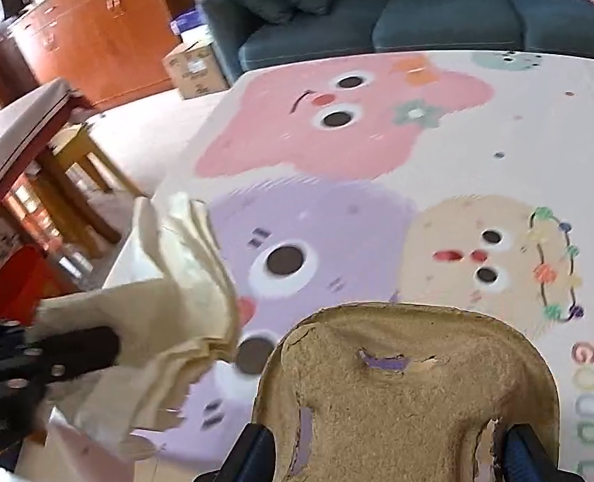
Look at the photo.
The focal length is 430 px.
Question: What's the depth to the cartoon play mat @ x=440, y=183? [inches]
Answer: 16.6in

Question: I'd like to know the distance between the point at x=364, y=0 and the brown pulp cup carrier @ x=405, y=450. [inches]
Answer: 88.7in

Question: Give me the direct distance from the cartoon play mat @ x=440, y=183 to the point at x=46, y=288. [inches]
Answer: 59.2in

